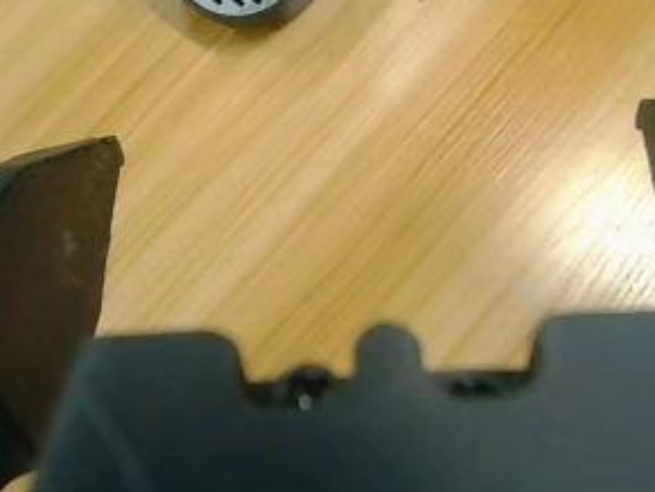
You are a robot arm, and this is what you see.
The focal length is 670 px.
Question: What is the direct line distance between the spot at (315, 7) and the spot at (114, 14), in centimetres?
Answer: 11 cm.

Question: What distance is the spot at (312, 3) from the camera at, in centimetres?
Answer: 34 cm.

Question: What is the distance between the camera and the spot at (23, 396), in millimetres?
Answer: 92 mm.

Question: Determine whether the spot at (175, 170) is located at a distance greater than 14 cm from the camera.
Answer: Yes.

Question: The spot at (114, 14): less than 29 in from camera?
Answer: Yes.

